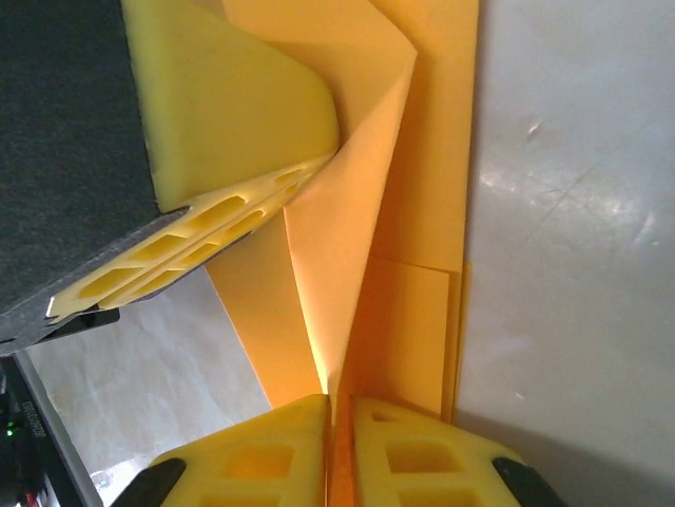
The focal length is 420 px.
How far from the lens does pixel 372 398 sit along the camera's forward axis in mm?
87

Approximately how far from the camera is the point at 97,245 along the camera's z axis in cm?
5.7

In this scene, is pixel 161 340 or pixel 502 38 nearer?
pixel 502 38

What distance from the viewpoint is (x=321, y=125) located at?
8.0cm

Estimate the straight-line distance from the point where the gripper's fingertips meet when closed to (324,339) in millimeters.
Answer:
17

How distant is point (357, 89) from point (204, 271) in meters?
0.084

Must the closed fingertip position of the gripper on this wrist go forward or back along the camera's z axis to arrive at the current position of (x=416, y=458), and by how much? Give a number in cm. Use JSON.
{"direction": "back", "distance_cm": 2.1}

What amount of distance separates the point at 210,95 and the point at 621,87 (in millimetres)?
61

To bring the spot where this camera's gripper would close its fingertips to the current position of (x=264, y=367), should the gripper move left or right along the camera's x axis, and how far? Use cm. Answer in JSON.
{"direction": "left", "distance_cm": 2.2}

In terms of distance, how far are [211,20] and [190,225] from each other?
33 millimetres

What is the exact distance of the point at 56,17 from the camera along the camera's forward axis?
0.056 meters

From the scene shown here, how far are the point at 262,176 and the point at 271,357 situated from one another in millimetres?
65

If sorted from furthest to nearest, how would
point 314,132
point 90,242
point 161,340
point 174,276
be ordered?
1. point 161,340
2. point 174,276
3. point 314,132
4. point 90,242

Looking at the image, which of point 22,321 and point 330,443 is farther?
point 330,443

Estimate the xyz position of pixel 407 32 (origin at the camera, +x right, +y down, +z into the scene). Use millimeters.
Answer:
(13, -43, 79)

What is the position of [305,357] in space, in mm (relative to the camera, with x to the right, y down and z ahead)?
(-9, 26, 109)

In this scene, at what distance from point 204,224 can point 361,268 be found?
33 mm

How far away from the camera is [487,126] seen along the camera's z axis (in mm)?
73

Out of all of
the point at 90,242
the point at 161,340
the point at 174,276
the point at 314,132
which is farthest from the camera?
the point at 161,340

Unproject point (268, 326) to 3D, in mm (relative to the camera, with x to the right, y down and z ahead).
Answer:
(-20, 20, 118)

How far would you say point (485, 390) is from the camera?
0.077 meters

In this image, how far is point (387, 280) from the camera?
88 millimetres

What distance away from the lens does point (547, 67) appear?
66mm

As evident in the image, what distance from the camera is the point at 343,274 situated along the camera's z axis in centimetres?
9.2

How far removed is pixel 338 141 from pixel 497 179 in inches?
1.29

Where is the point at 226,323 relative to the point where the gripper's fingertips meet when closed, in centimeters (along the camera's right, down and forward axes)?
(-3.6, -1.4, 4.0)

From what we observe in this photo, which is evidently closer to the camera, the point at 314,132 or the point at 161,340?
the point at 314,132
